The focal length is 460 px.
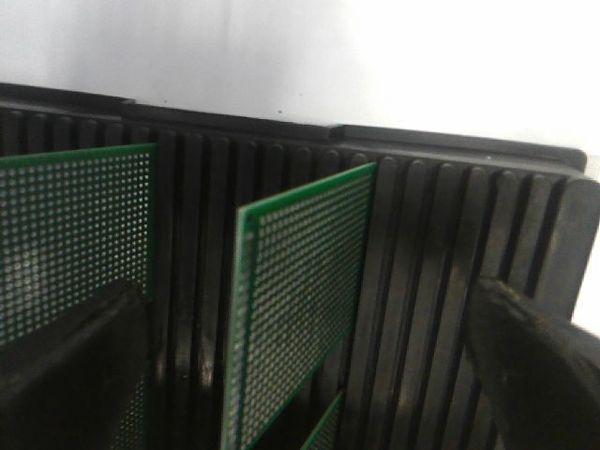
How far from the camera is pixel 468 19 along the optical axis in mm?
174

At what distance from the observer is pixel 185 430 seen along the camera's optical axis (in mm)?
186

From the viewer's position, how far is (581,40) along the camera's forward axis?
0.556 ft

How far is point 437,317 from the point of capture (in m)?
0.162

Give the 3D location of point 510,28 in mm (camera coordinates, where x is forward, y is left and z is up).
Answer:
(172, -78, 65)

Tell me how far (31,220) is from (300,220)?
0.075 m

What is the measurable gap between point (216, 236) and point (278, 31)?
0.279 feet

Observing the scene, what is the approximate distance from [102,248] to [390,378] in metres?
0.110

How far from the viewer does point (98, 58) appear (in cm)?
19.4

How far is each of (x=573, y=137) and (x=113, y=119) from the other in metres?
0.171

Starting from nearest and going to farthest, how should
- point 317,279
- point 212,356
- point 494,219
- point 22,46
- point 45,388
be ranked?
point 45,388 → point 317,279 → point 494,219 → point 212,356 → point 22,46

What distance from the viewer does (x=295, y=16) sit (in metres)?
0.182

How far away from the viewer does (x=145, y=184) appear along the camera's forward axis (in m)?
0.162

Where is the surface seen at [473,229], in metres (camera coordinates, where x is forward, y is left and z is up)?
(0.152, -0.057, -0.008)

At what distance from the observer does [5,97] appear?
0.642 feet

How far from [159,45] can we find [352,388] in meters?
0.155

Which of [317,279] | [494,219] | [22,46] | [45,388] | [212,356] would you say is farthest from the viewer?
[22,46]

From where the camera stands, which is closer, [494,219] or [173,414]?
[494,219]

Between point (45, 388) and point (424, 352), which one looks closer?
point (45, 388)

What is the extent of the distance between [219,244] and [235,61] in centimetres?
7.5

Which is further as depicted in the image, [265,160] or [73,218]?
[265,160]

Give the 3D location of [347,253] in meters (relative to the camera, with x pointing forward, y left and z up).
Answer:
(0.146, -0.015, -0.016)

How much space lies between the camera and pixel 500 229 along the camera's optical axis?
0.496 feet
